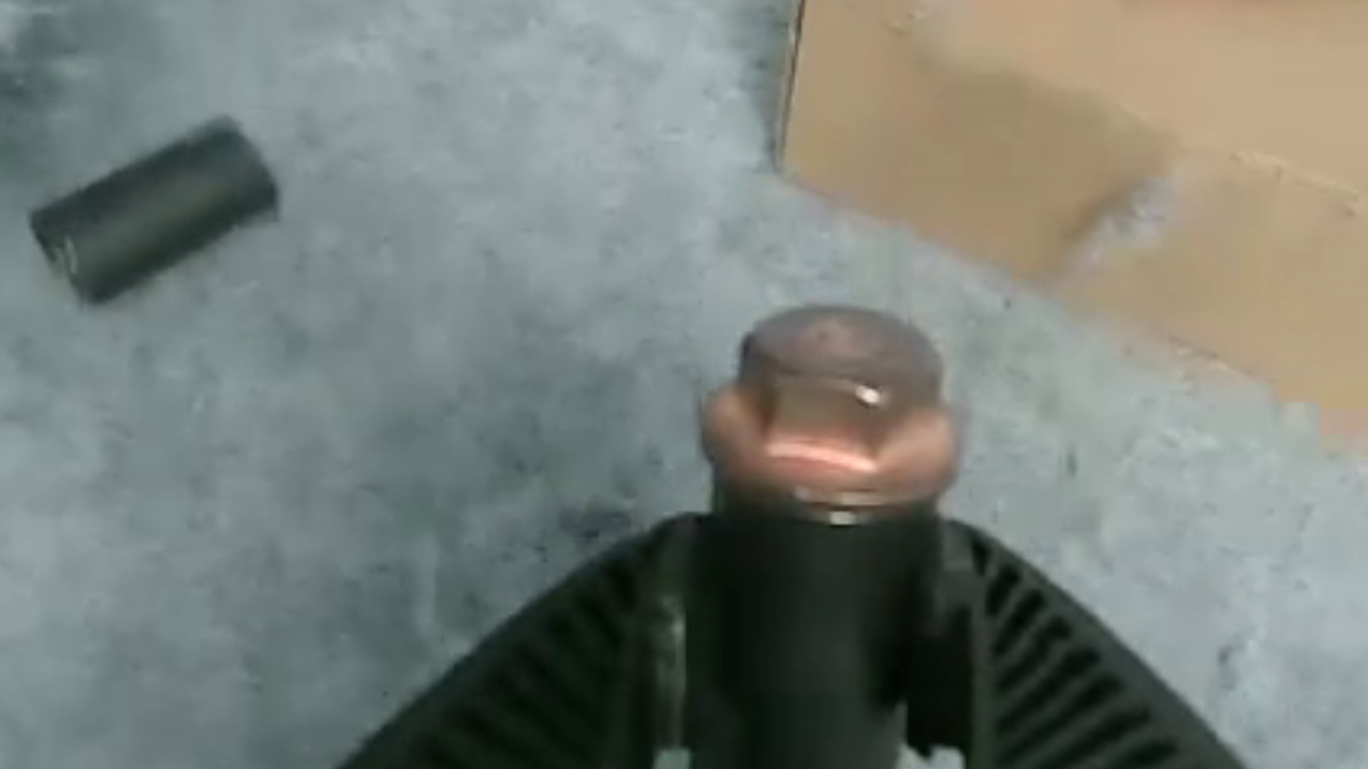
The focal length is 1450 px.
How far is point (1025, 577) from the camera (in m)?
0.118
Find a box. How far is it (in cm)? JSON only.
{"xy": [1211, 262], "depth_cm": 24.8}
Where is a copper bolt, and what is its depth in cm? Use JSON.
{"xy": [825, 413], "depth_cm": 10.8}
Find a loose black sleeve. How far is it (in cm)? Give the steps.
Pixel: (156, 207)
Edges: (130, 161), (180, 258)
Size in the image = √((180 − 130)² + (258 − 161)²) = 109 px
Real size ≈ 1.8 cm
Distance from the camera = focal length × real size ÷ size in the image = 1450 × 1.8 ÷ 109 = 23.9 cm
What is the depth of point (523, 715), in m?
0.097
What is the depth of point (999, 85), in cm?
24.1
